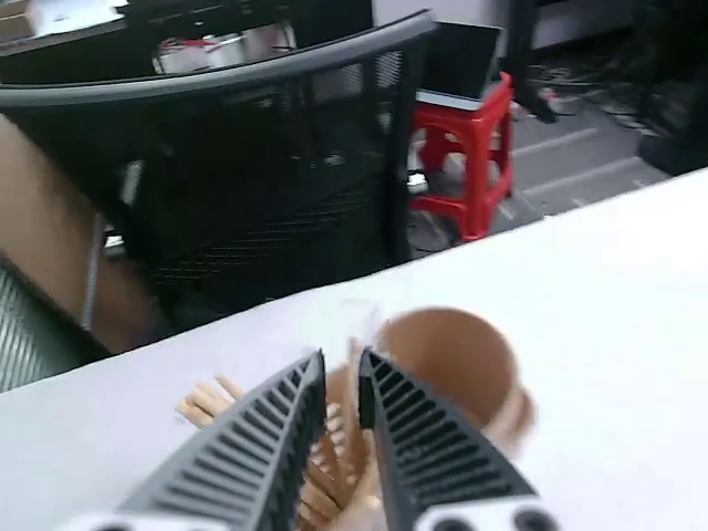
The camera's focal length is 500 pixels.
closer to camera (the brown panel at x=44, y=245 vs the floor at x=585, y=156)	The brown panel.
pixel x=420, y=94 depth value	1.41 m.
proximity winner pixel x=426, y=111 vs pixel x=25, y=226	Pixel x=25, y=226.
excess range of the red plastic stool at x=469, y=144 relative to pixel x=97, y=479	1.02 m.
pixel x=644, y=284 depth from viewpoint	0.48 m.
